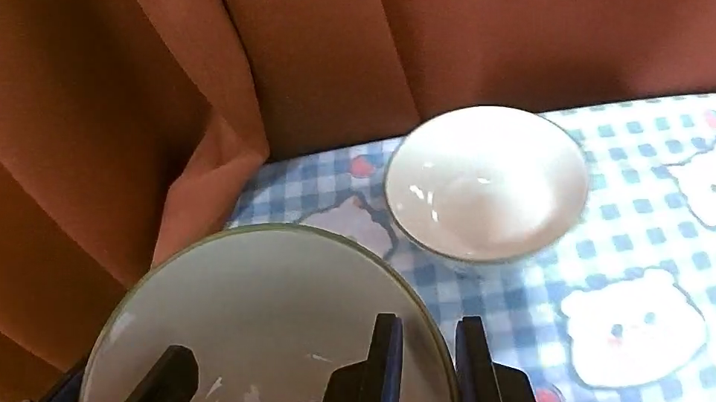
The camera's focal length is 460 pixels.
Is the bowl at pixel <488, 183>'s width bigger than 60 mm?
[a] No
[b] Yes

b

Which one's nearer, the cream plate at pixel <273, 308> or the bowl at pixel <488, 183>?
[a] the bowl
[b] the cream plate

b

